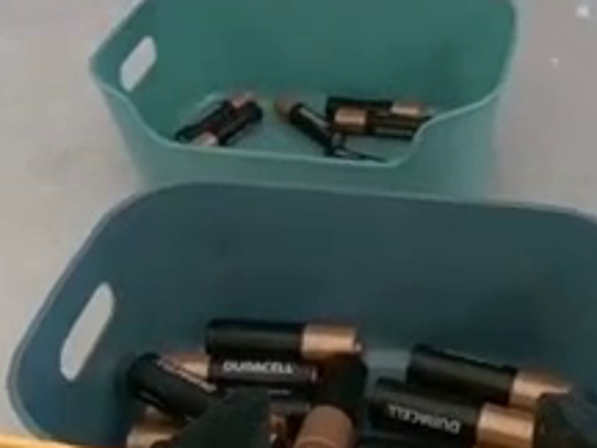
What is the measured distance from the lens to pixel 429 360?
26.9cm

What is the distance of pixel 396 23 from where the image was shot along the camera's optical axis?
0.388 m

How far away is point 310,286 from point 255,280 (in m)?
0.018

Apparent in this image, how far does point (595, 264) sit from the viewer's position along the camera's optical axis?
0.816 feet

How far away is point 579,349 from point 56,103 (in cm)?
29.0

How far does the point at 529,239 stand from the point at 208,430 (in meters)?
0.183

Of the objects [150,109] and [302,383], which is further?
[150,109]

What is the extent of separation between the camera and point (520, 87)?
425 mm

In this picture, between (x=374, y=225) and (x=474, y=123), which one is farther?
(x=474, y=123)

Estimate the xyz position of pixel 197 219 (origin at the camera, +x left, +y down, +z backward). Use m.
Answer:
(0.031, -0.001, -0.277)

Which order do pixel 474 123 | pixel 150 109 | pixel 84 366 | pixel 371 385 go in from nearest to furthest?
pixel 84 366 → pixel 371 385 → pixel 474 123 → pixel 150 109

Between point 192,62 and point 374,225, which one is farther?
point 192,62

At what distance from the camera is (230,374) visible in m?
0.273

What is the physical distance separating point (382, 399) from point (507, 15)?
178 mm

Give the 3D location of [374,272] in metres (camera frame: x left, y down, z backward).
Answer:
(-0.023, 0.015, -0.276)

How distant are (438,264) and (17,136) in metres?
0.240

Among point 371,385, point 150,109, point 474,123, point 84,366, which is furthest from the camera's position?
point 150,109

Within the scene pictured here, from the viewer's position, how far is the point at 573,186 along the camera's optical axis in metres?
0.362

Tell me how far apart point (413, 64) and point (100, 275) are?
0.631 feet

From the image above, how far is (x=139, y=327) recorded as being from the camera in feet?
0.903

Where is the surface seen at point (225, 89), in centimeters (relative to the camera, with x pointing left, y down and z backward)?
(3.4, -6.2, -41.9)

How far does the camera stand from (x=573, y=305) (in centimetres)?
26.0

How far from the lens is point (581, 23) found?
0.470 meters
